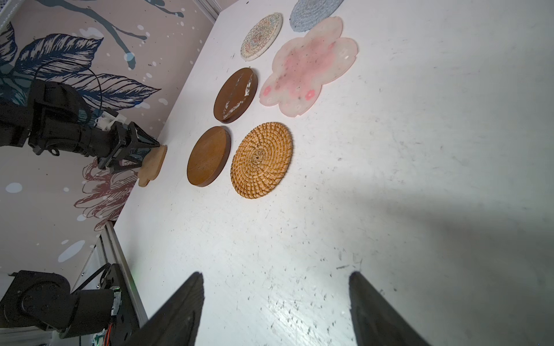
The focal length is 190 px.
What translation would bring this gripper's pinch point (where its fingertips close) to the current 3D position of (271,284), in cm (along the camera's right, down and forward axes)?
(-0.4, 5.9, 10.4)

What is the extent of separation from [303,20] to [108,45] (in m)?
0.539

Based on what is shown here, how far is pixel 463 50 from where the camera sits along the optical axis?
16.7 centimetres

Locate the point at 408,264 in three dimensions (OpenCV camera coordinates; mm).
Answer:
(96, 64, 141)

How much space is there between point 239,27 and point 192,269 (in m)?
0.524

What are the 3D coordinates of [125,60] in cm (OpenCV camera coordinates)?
(-42.9, -29.0, 55.1)

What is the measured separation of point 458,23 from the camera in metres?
0.178

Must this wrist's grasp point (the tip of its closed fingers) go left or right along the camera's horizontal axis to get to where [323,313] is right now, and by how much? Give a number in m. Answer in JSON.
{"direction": "right", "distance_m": 0.040}

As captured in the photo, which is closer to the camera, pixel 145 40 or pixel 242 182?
pixel 242 182

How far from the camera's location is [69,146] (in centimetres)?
38.7

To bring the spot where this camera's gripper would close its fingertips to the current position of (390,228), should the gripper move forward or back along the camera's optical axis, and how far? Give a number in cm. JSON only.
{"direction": "forward", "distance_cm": 6.1}

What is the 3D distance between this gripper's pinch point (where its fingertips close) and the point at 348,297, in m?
0.096

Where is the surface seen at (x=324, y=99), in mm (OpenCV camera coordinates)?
(61, -83, 243)

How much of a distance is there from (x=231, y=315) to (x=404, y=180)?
0.711ft

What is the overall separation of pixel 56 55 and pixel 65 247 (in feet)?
1.514

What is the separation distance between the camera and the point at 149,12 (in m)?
0.568

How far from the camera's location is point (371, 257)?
0.510ft

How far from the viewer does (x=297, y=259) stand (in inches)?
7.55

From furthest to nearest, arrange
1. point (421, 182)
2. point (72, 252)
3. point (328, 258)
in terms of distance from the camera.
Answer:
point (72, 252) → point (328, 258) → point (421, 182)

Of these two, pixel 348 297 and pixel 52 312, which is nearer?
pixel 348 297

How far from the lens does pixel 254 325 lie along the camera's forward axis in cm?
19.4

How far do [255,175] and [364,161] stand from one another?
0.447ft

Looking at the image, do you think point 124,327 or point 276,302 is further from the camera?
point 124,327

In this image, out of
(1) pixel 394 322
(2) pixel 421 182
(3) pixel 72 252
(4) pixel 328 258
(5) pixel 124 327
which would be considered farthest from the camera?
(3) pixel 72 252

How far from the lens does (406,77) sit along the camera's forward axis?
0.190m

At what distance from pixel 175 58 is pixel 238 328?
0.721 metres

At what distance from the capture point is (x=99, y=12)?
1.638 ft
